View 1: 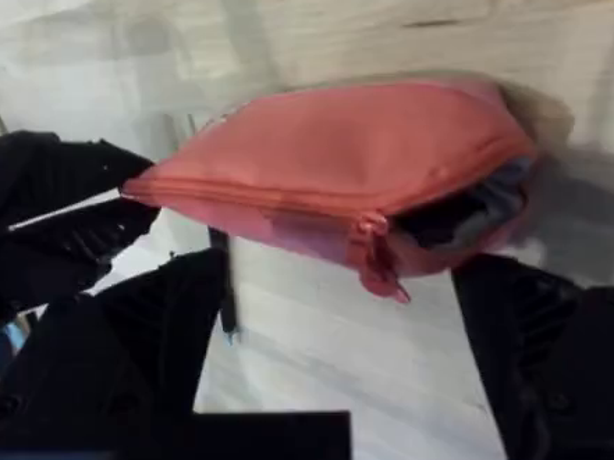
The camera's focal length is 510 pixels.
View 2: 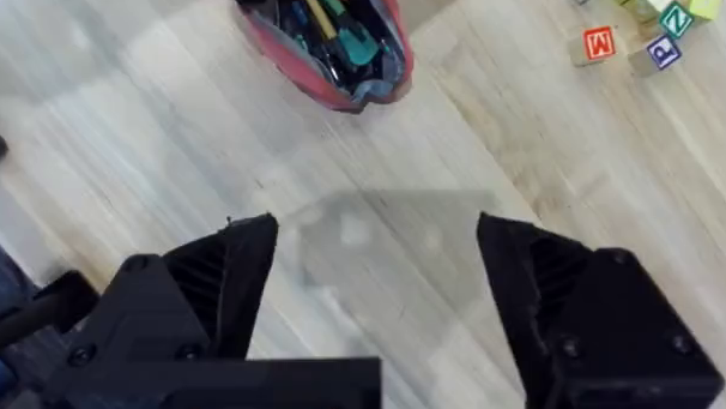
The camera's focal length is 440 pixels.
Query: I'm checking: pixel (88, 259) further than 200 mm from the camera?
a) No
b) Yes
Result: b)
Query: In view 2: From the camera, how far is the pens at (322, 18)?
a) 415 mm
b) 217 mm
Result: a)
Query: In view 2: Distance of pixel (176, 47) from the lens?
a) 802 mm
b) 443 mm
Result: b)
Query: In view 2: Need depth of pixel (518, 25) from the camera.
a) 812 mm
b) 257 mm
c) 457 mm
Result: c)
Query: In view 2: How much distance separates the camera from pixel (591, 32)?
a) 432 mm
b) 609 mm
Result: a)
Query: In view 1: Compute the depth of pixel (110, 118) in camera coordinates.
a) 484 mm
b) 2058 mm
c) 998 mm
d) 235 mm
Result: a)
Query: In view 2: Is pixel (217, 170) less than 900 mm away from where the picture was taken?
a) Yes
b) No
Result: a)
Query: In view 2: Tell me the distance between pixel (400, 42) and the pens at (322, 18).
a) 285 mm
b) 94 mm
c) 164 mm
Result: b)
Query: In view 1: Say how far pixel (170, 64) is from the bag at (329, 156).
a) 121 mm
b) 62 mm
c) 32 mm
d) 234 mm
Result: d)
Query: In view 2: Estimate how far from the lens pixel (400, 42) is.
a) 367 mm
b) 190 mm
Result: a)
